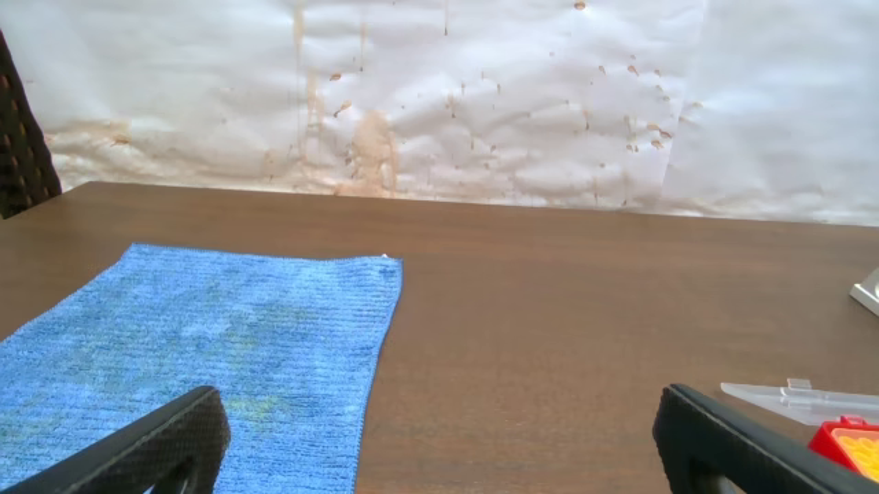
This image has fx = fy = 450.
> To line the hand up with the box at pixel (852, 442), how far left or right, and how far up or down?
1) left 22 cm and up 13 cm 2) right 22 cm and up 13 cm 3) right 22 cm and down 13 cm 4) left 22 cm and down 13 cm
3)
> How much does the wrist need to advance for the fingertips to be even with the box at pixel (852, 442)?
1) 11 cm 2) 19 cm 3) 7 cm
1)
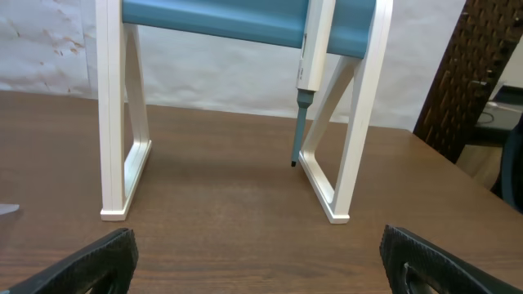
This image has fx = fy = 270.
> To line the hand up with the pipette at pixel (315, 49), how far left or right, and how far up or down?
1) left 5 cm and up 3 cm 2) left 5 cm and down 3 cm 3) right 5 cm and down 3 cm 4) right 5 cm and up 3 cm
4)
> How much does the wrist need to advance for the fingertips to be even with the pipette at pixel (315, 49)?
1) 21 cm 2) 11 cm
1)
